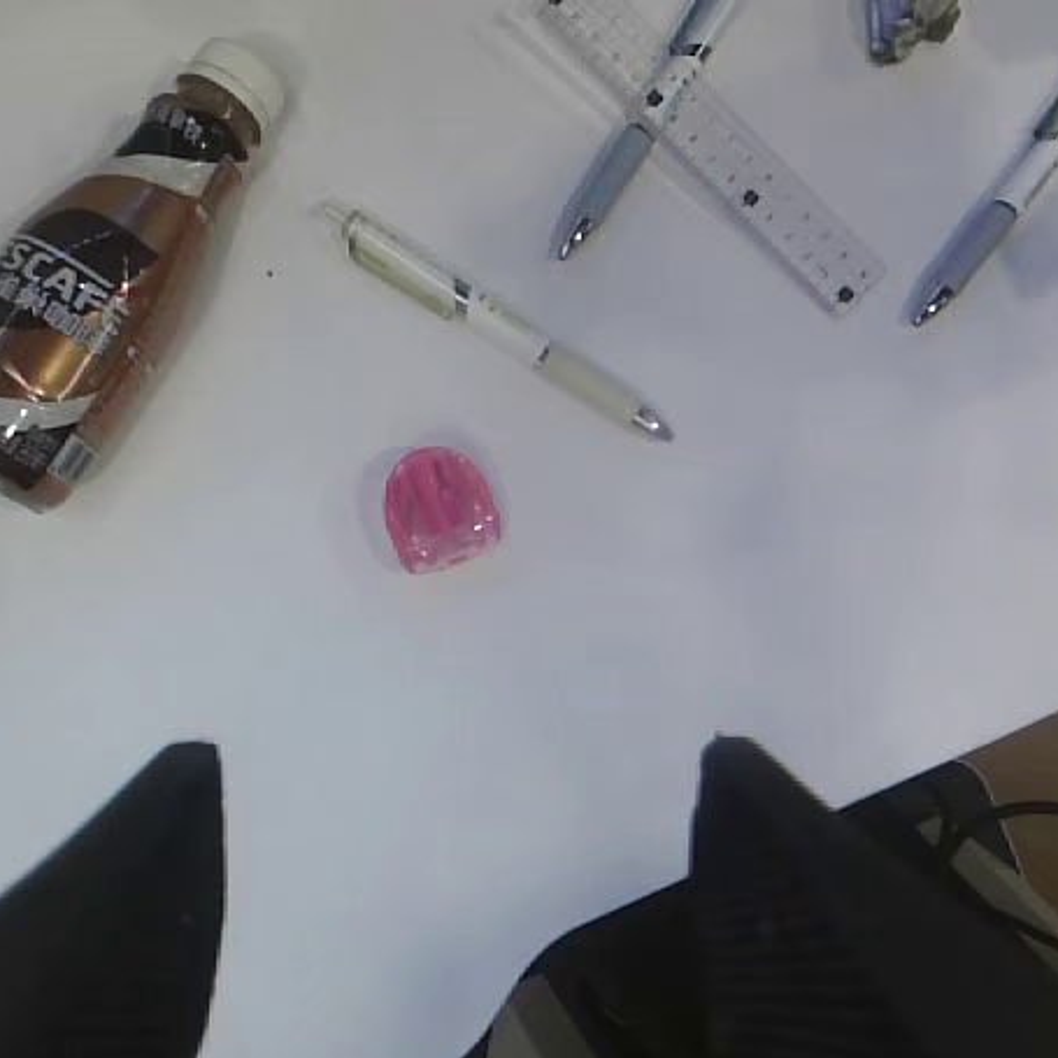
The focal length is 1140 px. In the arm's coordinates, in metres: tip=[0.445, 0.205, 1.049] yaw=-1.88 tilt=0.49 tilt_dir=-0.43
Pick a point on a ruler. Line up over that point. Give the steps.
Ruler: pixel (605, 36)
Going straight down, the gripper lands at: (392, 708)
Error right in the image ≈ 0.074 m
Error up in the image ≈ 0.248 m
Image right, in the arm's axes = (cos(yaw), sin(yaw)) = (cos(-1.88), sin(-1.88)) = (-0.304, -0.953)
Image up, in the arm's axes = (-sin(yaw), cos(yaw)) = (0.953, -0.304)
Move = error right × image right + error up × image up = 0.074 × (-0.304, -0.953) + 0.248 × (0.953, -0.304) = (0.214, -0.146) m
Target = tip + move = (0.445, 0.205) + (0.214, -0.146) = (0.659, 0.059) m
Distance to move = √(0.214² + (-0.146)²) = 0.259 m
Lined up to begin with (within 0.02 m)? 0.259 ≥ 0.02, so no
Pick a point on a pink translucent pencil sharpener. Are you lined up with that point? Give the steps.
Pink translucent pencil sharpener: pixel (445, 524)
Going straight down, the gripper lands at: (392, 708)
Error right in the image ≈ 0.016 m
Error up in the image ≈ 0.063 m
Image right, in the arm's axes = (cos(yaw), sin(yaw)) = (cos(-1.88), sin(-1.88)) = (-0.304, -0.953)
Image up, in the arm's axes = (-sin(yaw), cos(yaw)) = (0.953, -0.304)
Move = error right × image right + error up × image up = 0.016 × (-0.304, -0.953) + 0.063 × (0.953, -0.304) = (0.055, -0.034) m
Target = tip + move = (0.445, 0.205) + (0.055, -0.034) = (0.500, 0.171) m
Distance to move = √(0.055² + (-0.034)²) = 0.065 m
Lined up (within 0.02 m)? 0.065 ≥ 0.02, so no
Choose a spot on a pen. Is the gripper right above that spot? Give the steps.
Pen: pixel (377, 245)
Going straight down, the gripper lands at: (392, 708)
Error right in the image ≈ -0.009 m
Error up in the image ≈ 0.162 m
Image right, in the arm's axes = (cos(yaw), sin(yaw)) = (cos(-1.88), sin(-1.88)) = (-0.304, -0.953)
Image up, in the arm's axes = (-sin(yaw), cos(yaw)) = (0.953, -0.304)
Move = error right × image right + error up × image up = -0.009 × (-0.304, -0.953) + 0.162 × (0.953, -0.304) = (0.157, -0.041) m
Target = tip + move = (0.445, 0.205) + (0.157, -0.041) = (0.602, 0.164) m
Distance to move = √(0.157² + (-0.041)²) = 0.162 m
Lined up (within 0.02 m)? 0.162 ≥ 0.02, so no
